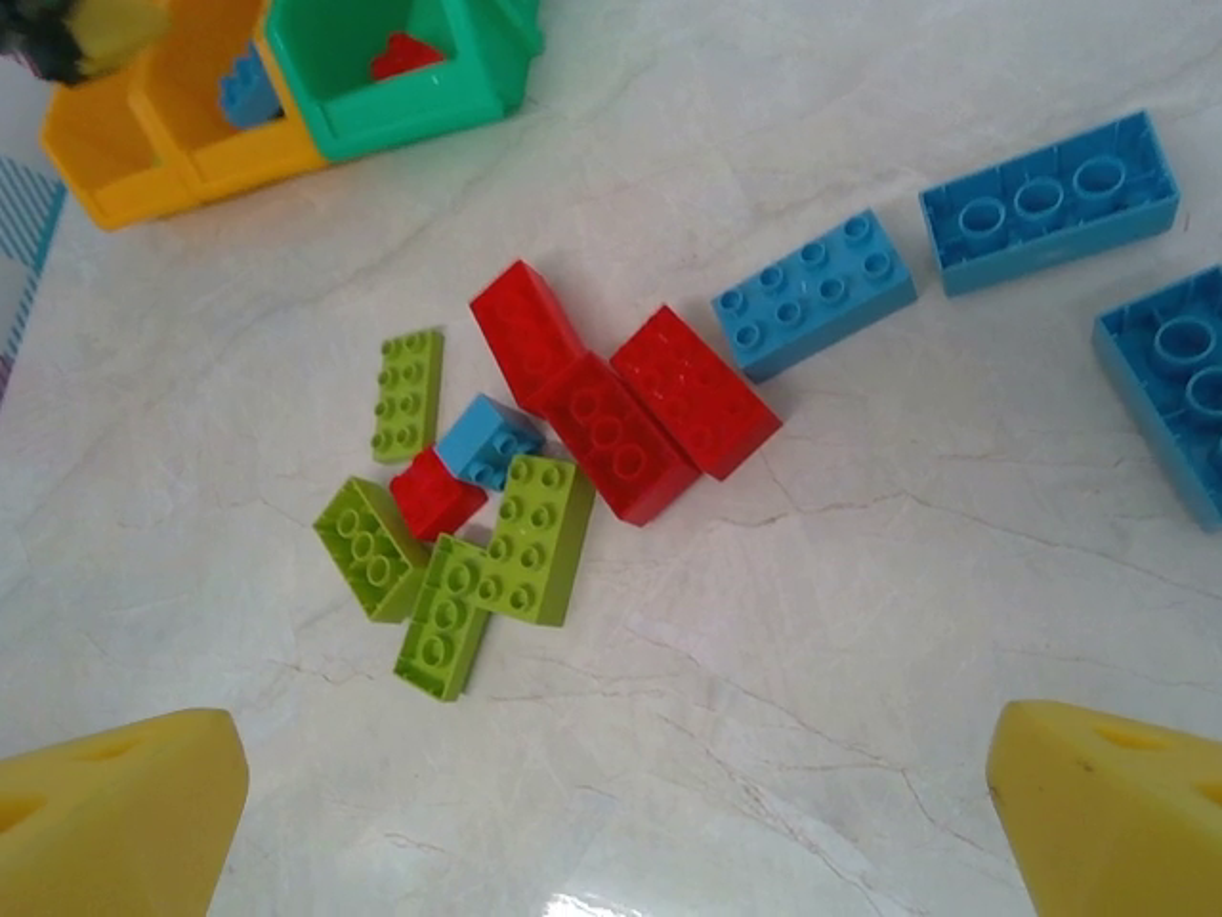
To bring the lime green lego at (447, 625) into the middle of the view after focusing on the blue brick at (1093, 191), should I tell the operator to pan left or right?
left
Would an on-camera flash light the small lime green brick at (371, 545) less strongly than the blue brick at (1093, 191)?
yes
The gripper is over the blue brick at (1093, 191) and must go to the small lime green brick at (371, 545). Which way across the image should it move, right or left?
left
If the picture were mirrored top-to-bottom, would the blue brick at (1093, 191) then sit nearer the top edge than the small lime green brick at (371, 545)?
no
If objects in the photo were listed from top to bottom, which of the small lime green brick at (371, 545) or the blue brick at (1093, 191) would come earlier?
the blue brick
